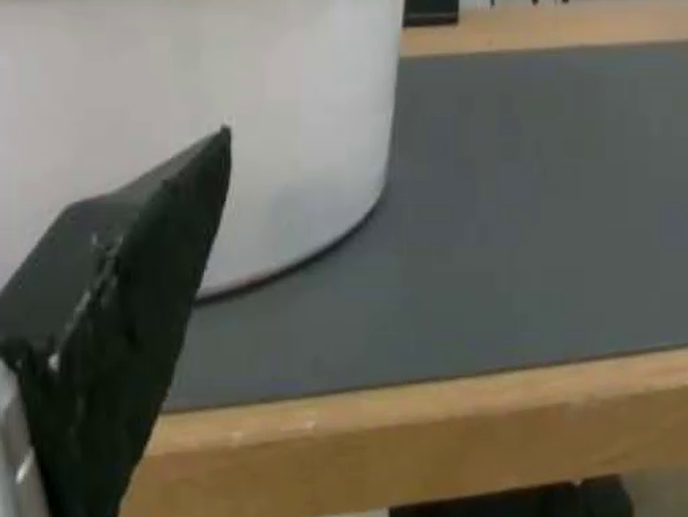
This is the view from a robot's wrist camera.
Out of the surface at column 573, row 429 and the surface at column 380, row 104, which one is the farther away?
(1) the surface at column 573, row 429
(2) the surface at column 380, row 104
2

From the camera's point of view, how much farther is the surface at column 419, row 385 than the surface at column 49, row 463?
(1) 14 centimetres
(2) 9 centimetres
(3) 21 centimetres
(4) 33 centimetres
1

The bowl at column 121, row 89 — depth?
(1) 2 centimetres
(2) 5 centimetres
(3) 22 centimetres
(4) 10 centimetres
3

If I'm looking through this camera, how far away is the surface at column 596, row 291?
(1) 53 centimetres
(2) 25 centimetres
2

